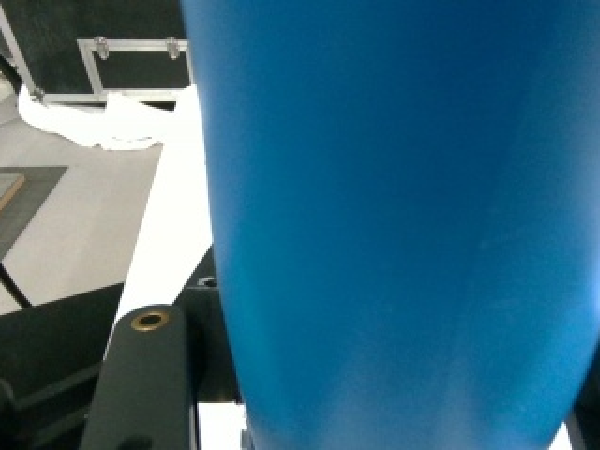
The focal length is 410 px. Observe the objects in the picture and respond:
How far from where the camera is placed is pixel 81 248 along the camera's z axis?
4.320 ft

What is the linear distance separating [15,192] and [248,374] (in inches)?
71.07

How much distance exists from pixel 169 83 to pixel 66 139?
20.29 inches

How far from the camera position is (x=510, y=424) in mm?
60

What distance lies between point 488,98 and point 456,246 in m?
0.015

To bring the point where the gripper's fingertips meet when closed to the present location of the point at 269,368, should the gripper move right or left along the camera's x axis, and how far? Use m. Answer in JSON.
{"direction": "left", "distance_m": 0.020}

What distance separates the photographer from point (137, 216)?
1.427 meters

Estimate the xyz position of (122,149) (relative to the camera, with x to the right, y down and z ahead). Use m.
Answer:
(-0.755, -0.325, 1.787)

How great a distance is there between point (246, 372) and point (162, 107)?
2027 millimetres

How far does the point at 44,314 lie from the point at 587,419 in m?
0.396

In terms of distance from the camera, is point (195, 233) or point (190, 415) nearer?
point (190, 415)

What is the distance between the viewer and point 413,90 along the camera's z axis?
0.115 feet

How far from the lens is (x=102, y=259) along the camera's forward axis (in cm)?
127.8

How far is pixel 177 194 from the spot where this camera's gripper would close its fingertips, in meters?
0.216

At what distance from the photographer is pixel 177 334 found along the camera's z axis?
7.2 cm

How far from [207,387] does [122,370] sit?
0.070 ft

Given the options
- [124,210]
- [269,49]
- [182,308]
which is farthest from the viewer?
[124,210]

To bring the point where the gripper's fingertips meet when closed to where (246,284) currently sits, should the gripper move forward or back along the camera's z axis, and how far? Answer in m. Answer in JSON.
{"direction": "back", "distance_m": 0.055}

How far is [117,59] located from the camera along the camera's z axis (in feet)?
5.793

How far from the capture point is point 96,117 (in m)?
1.813

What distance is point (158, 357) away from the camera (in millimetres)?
66

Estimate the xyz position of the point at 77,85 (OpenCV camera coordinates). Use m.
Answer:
(-0.978, -0.617, 1.850)

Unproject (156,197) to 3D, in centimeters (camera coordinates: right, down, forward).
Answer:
(-10.1, -1.9, 29.5)

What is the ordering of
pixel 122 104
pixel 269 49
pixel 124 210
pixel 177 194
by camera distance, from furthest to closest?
pixel 122 104, pixel 124 210, pixel 177 194, pixel 269 49

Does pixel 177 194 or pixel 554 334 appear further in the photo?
pixel 177 194

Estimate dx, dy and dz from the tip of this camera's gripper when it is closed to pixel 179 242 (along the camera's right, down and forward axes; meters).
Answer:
(-0.090, 0.005, 0.147)

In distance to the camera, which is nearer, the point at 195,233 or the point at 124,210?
the point at 195,233
